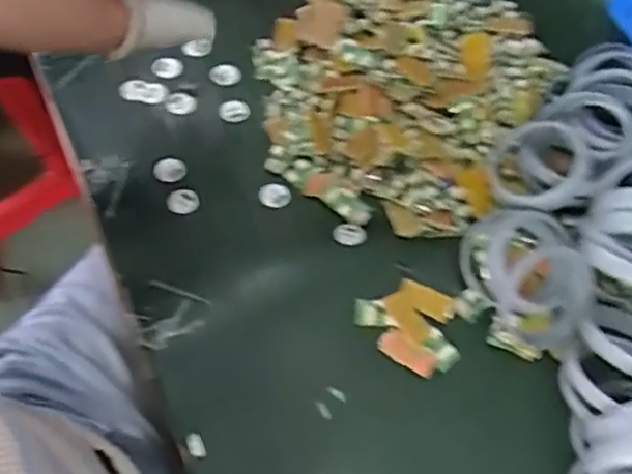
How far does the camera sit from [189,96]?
1.476 ft

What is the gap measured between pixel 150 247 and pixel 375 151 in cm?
15.5

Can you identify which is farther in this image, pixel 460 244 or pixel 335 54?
pixel 335 54

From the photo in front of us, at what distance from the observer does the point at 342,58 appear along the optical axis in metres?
0.457

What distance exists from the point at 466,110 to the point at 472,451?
0.225m

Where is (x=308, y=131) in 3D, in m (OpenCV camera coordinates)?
(-0.005, -0.070, 0.429)

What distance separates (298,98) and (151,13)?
136 mm

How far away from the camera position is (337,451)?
0.352 meters

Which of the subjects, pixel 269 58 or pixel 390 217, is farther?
pixel 269 58

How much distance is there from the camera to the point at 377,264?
393 mm

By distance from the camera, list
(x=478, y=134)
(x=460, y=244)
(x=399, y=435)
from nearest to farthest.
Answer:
(x=399, y=435) → (x=460, y=244) → (x=478, y=134)

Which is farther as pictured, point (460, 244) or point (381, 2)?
point (381, 2)

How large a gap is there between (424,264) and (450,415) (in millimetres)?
90

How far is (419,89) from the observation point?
0.444 metres

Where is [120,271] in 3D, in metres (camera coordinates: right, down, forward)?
(-0.117, 0.021, 0.388)

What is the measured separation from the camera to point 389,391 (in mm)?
366

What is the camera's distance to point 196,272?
0.390 meters

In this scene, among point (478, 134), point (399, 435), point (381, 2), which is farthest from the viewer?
point (381, 2)

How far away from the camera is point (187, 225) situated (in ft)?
1.342

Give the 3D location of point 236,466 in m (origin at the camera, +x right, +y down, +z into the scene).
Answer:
(-0.042, 0.122, 0.345)

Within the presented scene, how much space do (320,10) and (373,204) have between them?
16.0 centimetres

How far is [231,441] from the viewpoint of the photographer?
35.0 centimetres

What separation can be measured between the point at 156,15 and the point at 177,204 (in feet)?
0.395
